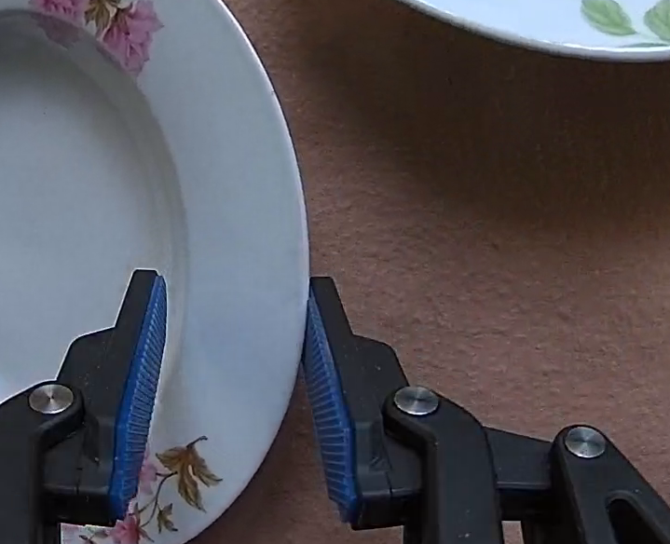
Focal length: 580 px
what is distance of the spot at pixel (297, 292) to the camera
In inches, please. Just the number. 4.8
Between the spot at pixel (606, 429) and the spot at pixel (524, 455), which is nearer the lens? spot at pixel (524, 455)
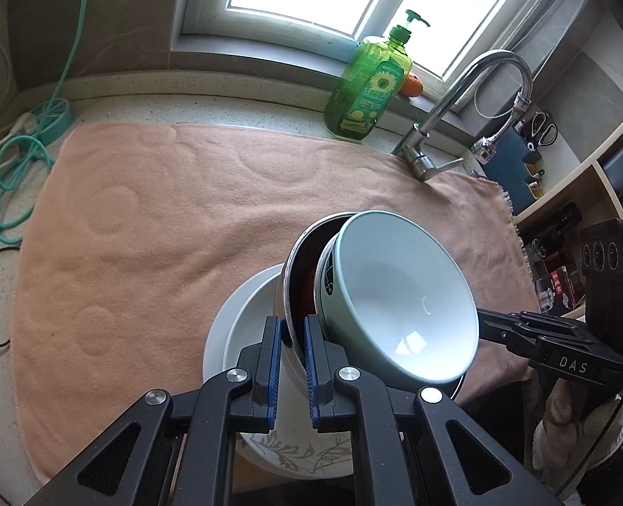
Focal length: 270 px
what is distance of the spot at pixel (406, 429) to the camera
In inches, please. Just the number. 2.6
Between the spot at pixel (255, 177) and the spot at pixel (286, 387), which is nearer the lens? spot at pixel (286, 387)
